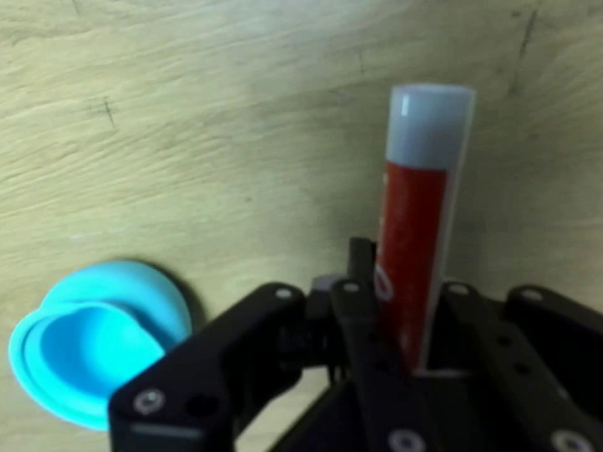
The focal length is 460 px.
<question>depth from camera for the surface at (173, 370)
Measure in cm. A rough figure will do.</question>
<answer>around 9cm</answer>
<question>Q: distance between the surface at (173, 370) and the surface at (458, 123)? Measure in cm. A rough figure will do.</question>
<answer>around 8cm</answer>
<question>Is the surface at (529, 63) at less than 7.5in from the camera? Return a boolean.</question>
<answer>false</answer>
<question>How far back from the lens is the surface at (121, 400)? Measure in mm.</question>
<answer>around 83mm</answer>
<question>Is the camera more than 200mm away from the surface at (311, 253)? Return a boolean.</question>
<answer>true</answer>
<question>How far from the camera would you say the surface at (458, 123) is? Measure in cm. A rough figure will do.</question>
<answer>around 11cm</answer>
